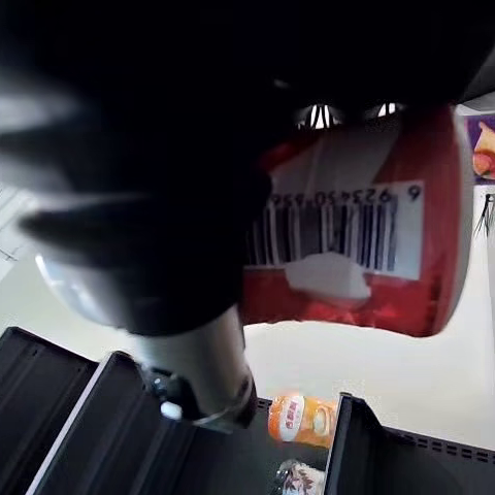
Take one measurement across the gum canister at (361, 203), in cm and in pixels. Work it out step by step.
Physical size ~ 5.0 cm
Endpoints: (352, 324), (368, 120)
Size in pixels = sqrt((368 - 352)**2 + (324 - 120)**2) = 205 px
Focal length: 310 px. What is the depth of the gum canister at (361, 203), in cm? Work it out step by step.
Depth = focal length * physical size / size in pixels = 310 * 5.0 / 205 = 7.6 cm
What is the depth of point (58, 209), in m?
0.05
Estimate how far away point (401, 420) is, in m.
0.65
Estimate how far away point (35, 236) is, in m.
0.06
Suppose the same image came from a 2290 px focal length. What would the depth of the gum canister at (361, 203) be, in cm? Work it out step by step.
Depth = focal length * physical size / size in pixels = 2290 * 5.0 / 205 = 55.9 cm
